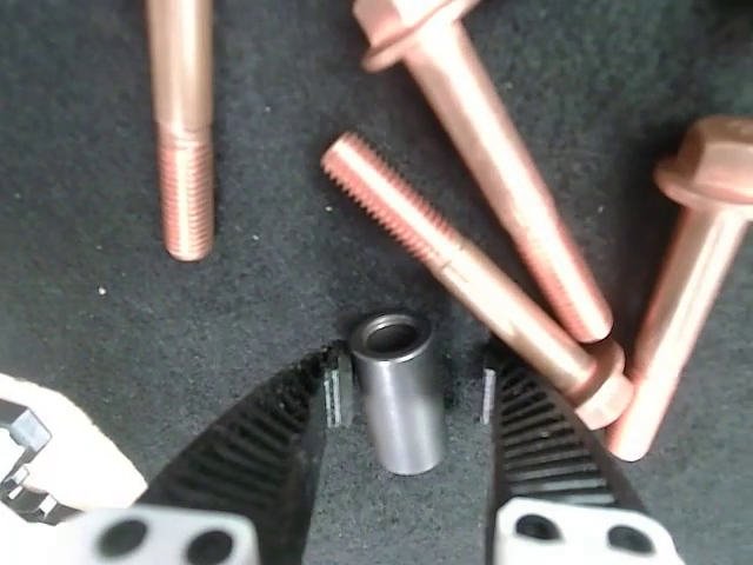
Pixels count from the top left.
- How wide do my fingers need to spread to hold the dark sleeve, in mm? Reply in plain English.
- From the image, the width of the dark sleeve is estimated at 19 mm.
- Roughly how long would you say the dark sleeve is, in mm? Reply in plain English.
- End to end, the dark sleeve spans about 40 mm.
